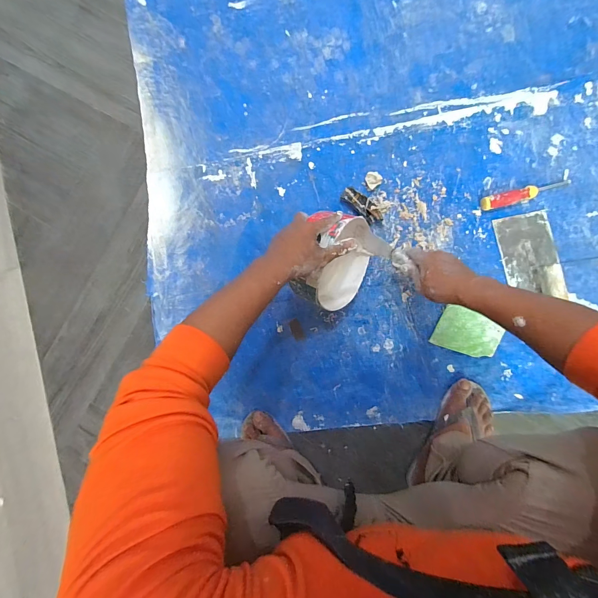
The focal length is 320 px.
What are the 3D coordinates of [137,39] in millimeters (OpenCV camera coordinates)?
(-385, -618, 750)

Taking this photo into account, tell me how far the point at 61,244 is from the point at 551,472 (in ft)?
3.181

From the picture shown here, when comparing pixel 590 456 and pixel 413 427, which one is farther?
pixel 413 427

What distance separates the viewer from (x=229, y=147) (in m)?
0.725

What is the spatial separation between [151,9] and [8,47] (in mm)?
371

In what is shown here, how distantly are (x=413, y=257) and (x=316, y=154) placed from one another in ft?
1.086

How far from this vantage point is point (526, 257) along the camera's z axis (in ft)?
2.149

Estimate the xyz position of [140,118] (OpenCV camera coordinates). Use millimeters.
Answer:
(-373, -424, 742)

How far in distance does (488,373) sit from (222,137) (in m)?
0.781

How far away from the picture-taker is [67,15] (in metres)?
0.771

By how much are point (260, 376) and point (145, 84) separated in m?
0.732

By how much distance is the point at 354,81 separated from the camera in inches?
27.60

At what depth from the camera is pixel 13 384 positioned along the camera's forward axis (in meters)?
0.747

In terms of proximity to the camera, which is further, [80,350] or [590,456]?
[80,350]

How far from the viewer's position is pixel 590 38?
2.137ft

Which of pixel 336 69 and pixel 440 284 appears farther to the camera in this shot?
pixel 336 69

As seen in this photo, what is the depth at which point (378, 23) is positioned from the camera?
0.703 m

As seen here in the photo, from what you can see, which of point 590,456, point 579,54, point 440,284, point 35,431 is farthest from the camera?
point 35,431

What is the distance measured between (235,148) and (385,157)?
33.9 centimetres

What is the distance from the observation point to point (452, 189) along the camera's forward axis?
0.671 m

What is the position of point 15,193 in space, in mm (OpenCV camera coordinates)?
(-686, -254, 762)

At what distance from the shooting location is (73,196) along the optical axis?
0.749 meters

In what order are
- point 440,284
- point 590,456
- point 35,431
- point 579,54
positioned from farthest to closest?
1. point 35,431
2. point 579,54
3. point 440,284
4. point 590,456
